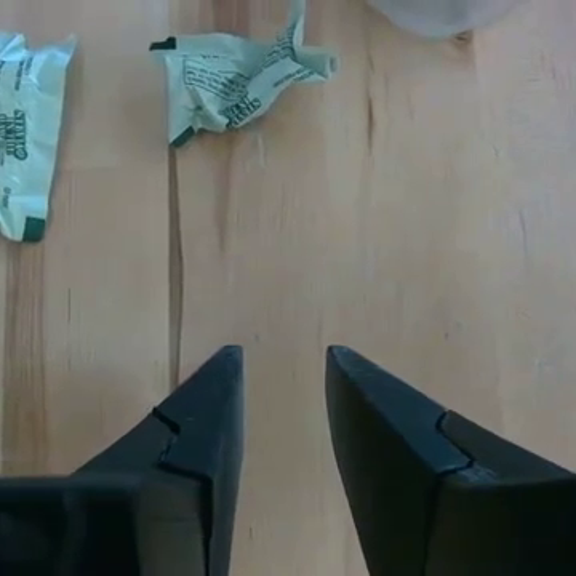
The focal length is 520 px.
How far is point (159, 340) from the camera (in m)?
0.136
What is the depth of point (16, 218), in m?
0.133
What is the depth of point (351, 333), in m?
0.138
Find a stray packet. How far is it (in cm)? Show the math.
Pixel: (229, 72)
Edges: (169, 93), (314, 48)
Span in the image = √((314 - 169)² + (93 - 48)²) = 152 px
True span ≈ 3.8 cm
Distance = focal length × true span / span in the image = 520 × 3.8 / 152 = 13.0 cm
